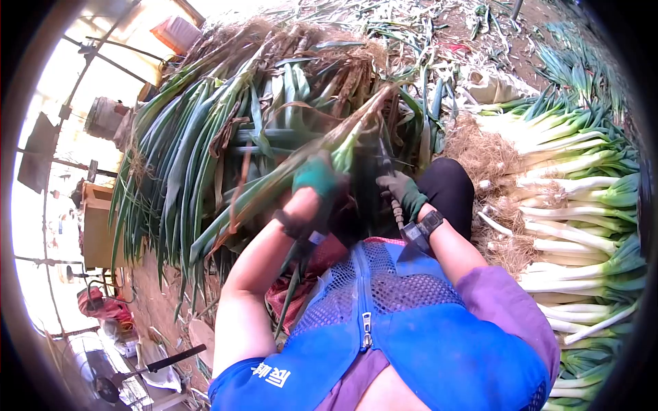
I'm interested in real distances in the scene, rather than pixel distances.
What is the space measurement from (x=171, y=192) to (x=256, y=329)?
14.57 inches

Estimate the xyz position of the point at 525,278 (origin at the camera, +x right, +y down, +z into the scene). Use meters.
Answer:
(0.459, 0.160, 0.323)

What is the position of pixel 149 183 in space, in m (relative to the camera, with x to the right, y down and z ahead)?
(-0.486, -0.074, 0.397)

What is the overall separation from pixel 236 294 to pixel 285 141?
32.6 cm

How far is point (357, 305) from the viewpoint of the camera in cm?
23.4

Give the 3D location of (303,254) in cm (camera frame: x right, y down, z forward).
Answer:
(-5.6, 8.2, 39.3)

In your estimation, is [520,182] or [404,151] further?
[404,151]

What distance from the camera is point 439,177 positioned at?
46.0 cm

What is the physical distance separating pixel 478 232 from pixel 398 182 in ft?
1.11

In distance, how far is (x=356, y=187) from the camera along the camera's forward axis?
2.085ft

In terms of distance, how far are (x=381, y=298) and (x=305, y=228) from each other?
0.582 feet

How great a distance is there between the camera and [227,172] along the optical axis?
1.388 feet

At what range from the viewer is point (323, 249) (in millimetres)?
467

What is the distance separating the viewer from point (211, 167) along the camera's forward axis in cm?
40.6

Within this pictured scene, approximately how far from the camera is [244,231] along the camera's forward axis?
1.488 ft

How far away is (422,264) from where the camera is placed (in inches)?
11.81

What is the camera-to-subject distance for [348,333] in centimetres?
20.5

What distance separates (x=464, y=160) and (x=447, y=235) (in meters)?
0.38

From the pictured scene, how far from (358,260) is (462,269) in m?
0.20
